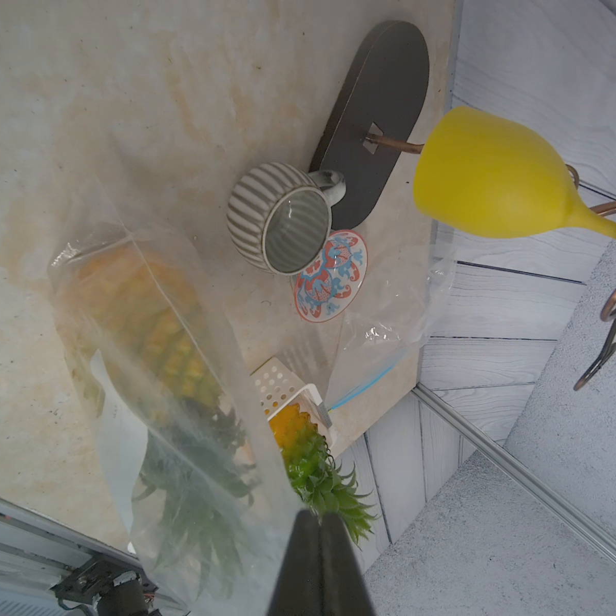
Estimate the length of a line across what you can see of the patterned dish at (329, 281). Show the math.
Actual size: about 12.5 cm
Edge pixels: (300, 316), (363, 240)
Size in the image = sqrt((363 - 300)^2 + (316 - 240)^2) = 99 px
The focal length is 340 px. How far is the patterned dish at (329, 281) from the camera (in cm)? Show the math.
Depth = focal length * actual size / size in the image = 340 * 12.5 / 99 = 42.9 cm
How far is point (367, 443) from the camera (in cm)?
94.4
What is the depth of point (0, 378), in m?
0.311
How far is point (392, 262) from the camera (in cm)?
59.1
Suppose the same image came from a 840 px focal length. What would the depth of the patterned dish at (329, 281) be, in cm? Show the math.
Depth = focal length * actual size / size in the image = 840 * 12.5 / 99 = 106.1 cm
